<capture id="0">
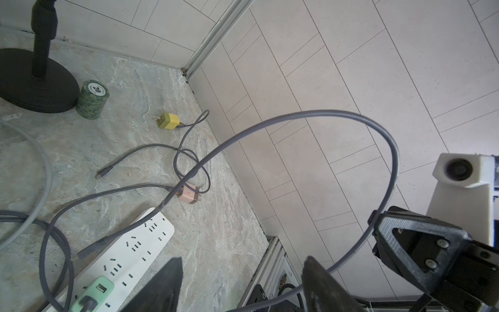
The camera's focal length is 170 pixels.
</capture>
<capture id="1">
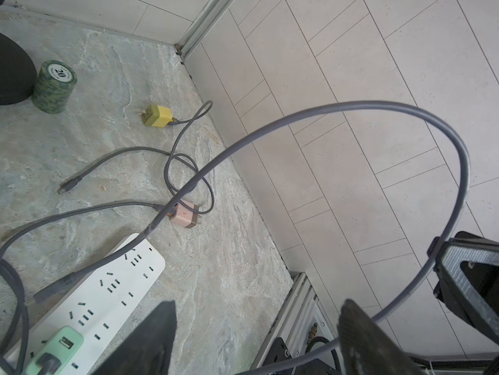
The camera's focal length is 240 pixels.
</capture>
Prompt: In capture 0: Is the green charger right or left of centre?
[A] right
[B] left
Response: B

